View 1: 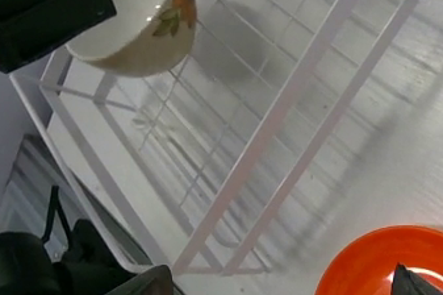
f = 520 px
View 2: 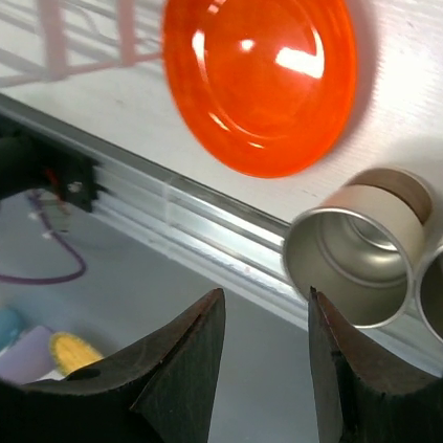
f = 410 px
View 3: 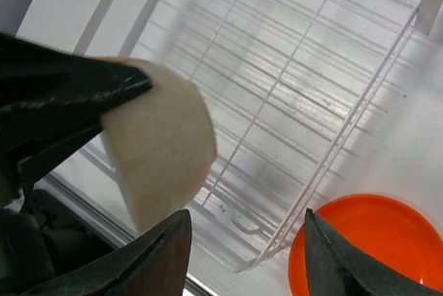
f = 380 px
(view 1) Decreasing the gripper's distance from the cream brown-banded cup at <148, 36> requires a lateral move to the left.
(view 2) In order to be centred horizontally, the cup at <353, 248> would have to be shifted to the left.
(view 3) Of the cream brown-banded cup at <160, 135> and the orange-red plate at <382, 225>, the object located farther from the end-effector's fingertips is the orange-red plate.
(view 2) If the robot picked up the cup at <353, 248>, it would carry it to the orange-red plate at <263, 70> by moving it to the left in the frame.
